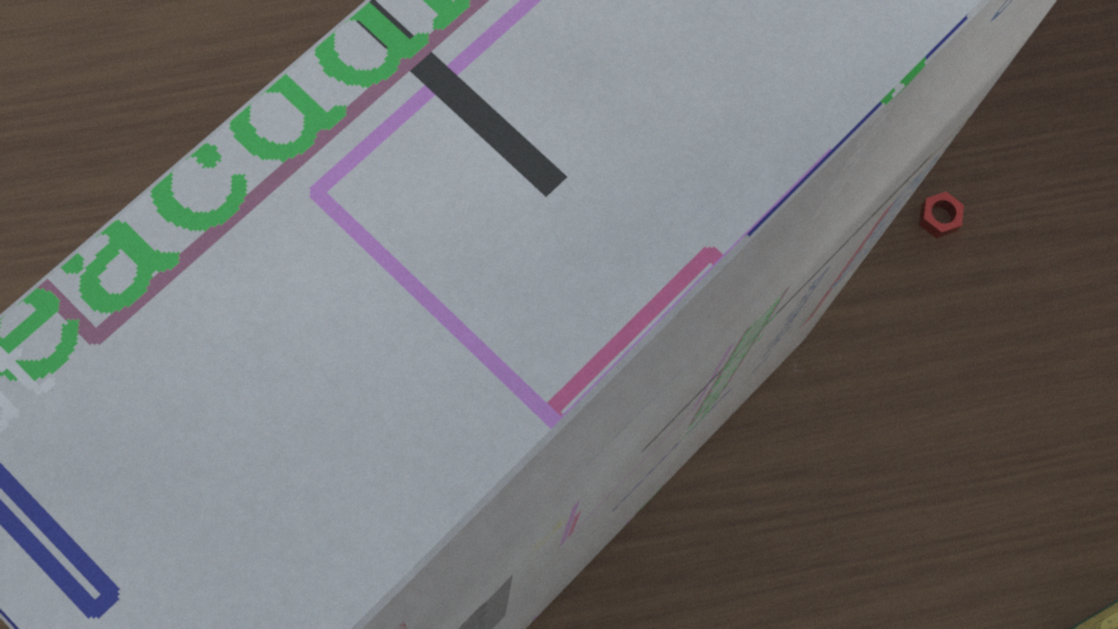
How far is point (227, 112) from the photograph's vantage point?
1.684ft

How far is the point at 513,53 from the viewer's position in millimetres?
191

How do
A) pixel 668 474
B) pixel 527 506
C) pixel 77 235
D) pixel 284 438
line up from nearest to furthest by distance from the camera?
pixel 284 438, pixel 527 506, pixel 668 474, pixel 77 235

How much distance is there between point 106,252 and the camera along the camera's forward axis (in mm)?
181

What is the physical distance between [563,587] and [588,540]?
0.278ft

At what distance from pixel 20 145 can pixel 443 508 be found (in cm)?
38.0

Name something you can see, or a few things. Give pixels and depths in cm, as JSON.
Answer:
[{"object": "nut", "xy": [949, 207], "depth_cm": 51.3}]

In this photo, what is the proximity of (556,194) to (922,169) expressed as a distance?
174 mm

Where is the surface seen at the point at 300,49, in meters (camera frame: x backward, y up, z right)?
(-0.522, 0.091, -0.089)

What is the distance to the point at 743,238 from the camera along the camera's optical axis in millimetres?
185

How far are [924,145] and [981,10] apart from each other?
0.308ft

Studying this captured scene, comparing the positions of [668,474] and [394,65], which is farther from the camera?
[668,474]

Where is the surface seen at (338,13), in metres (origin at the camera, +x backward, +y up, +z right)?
(-0.526, 0.105, -0.077)

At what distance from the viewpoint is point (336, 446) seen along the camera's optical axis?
0.575 ft

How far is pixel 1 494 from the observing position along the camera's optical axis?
171mm

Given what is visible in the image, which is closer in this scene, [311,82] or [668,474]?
[311,82]

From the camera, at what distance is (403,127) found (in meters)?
0.187

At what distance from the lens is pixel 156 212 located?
0.598ft
